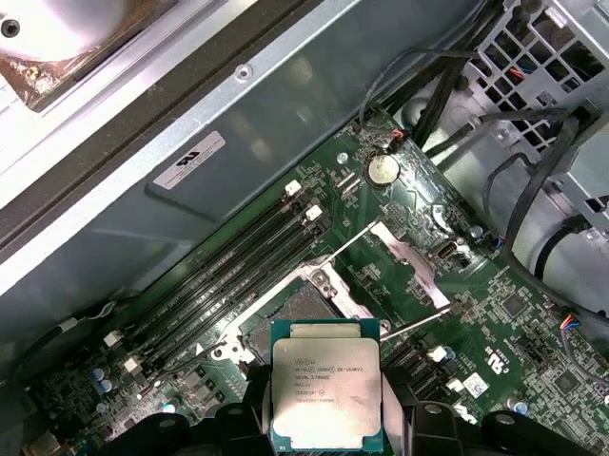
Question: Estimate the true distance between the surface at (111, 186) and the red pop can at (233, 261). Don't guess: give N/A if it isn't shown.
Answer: N/A

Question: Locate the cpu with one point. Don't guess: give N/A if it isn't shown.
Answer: (324, 394)

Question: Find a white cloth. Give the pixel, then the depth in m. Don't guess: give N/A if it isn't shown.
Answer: N/A

